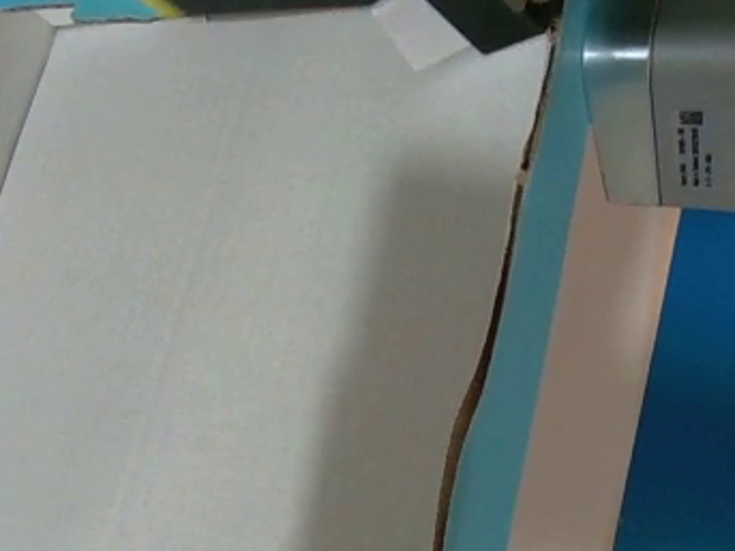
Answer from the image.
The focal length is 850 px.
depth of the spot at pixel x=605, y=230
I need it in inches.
~18.2 inches

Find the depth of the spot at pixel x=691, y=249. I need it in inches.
~17.5 inches

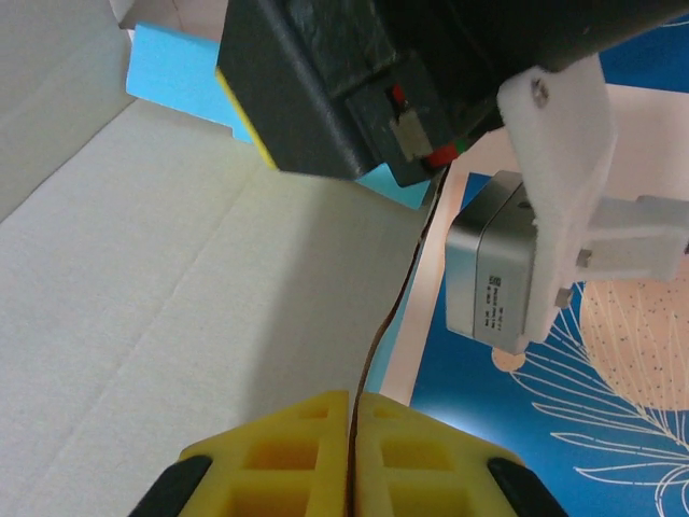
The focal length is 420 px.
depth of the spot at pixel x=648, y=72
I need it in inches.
~17.7 inches

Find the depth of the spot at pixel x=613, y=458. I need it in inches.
~16.9 inches

